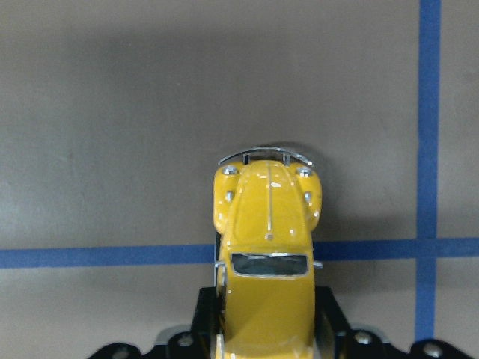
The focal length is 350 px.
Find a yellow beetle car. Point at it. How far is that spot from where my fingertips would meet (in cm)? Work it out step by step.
Where the fingertips would meet: at (268, 305), depth ≈ 16.0 cm
Yellow beetle car: at (266, 194), depth ≈ 14.4 cm
Ahead = object depth − fingertip depth = 14.4 − 16.0 = -1.6 cm
Right of the fingertips ≈ -0.2 cm
Down from the fingertips ≈ -5.2 cm
Distance = √(ahead² + right² + down²) = √((-1.6)² + (-0.2)² + (-5.2)²) = 5.4 cm
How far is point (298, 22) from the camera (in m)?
0.166
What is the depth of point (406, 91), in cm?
16.8
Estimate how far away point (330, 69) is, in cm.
16.8
